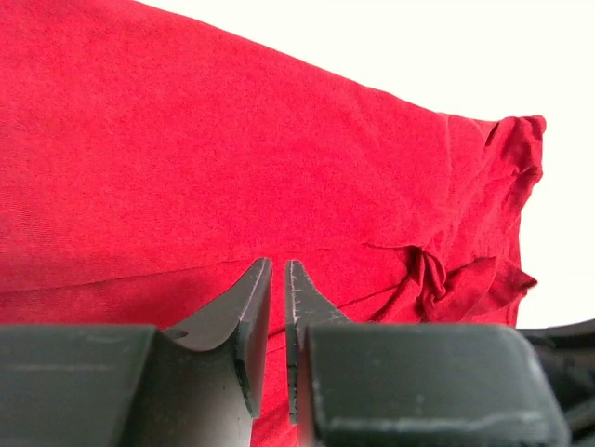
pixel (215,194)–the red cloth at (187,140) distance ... 0.03m
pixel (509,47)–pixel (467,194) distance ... 0.20m
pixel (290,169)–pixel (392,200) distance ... 0.10m
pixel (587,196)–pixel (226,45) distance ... 0.69m
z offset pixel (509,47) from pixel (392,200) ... 0.13m
